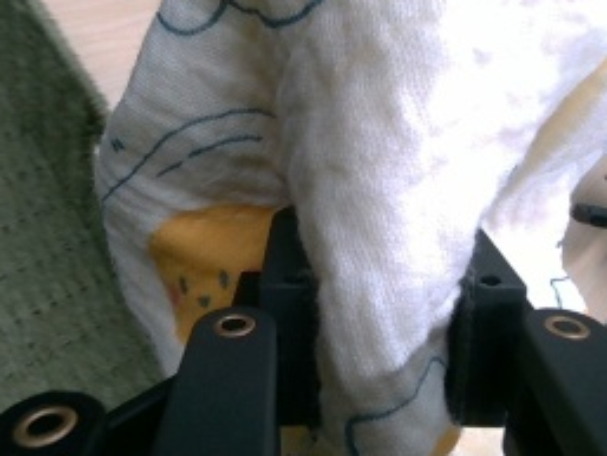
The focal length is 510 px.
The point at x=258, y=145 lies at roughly 96 mm from the camera.
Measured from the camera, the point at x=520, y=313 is 76 mm away.
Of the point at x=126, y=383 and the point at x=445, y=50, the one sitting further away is the point at x=126, y=383.
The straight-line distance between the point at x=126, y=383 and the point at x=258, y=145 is 228 mm.
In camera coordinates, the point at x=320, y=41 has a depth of 75 mm.
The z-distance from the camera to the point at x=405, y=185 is 73 mm.
